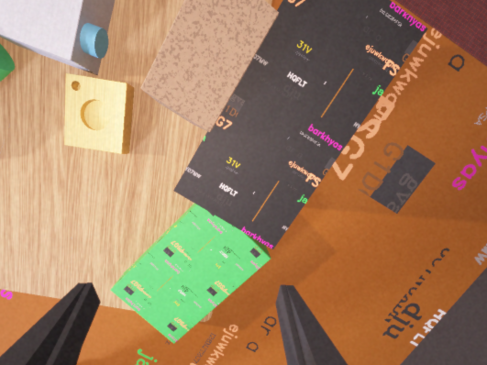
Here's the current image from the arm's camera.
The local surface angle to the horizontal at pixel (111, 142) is 0°.
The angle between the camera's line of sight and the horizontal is 81°.
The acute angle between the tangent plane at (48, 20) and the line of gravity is 90°.
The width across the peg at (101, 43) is 0.023 m.
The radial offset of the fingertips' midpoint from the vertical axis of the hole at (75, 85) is 0.164 m.
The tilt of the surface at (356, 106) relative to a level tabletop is 0°.
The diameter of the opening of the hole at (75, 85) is 0.009 m.
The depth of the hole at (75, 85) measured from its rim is 0.011 m.
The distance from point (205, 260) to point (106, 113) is 0.174 m.
